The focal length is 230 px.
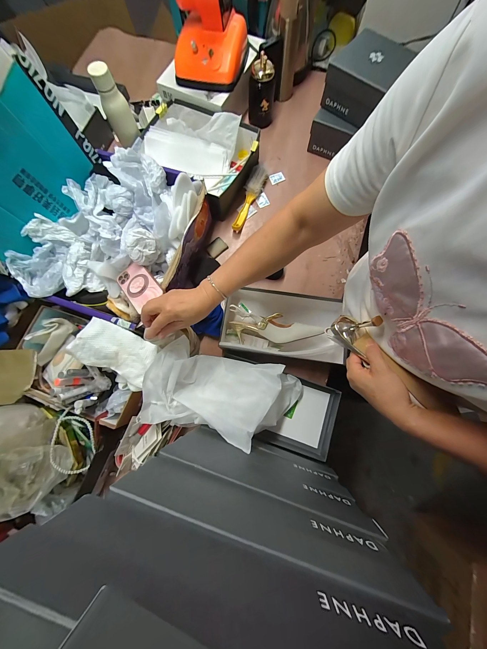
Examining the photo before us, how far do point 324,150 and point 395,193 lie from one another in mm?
642

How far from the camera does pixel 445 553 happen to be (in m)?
0.958

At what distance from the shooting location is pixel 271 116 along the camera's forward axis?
29.79 inches

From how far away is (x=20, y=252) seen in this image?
0.476 metres

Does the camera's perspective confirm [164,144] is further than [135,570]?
Yes

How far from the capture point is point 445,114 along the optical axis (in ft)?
0.574

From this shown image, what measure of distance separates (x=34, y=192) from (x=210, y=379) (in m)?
0.526

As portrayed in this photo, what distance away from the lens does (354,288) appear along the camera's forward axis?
455mm

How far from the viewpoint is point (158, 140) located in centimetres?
67.3

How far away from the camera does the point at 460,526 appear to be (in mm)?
1025

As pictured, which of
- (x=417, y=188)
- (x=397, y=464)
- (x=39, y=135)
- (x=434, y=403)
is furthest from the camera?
(x=397, y=464)

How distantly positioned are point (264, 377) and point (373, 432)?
1191 mm

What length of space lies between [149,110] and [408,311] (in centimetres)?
87.6

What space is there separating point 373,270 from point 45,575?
0.388 metres

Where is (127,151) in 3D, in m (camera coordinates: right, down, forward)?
(-0.252, -0.379, 0.496)

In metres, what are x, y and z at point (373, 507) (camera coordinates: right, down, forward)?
(0.630, 0.885, 1.096)

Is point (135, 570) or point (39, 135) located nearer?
point (135, 570)

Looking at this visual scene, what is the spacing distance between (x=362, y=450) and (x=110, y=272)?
4.836 ft

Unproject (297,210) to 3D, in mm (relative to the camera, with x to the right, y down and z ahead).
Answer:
(84, -178, 354)

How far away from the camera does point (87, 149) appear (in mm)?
537

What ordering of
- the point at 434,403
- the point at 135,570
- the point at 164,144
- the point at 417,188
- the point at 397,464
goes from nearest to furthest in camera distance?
the point at 135,570 < the point at 417,188 < the point at 434,403 < the point at 164,144 < the point at 397,464

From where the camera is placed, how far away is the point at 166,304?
39.6cm
